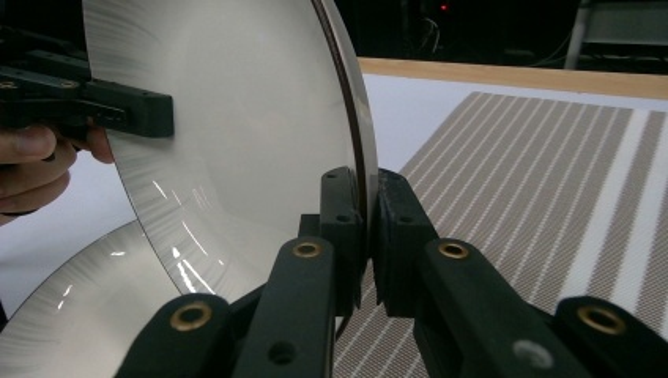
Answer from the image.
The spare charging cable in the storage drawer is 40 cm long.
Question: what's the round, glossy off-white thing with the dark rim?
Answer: It's a plate.

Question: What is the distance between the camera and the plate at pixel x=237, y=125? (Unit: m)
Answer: 0.163 meters

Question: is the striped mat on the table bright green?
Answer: No, it's grey-brown and white.

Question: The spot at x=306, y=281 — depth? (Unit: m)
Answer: 0.062 meters

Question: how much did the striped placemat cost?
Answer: I can't tell its price from a photo.

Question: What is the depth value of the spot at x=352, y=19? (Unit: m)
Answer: 1.468 meters

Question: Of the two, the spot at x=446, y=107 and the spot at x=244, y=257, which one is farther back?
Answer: The spot at x=446, y=107

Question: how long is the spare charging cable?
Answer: The spare charging cable is 40 cm long.

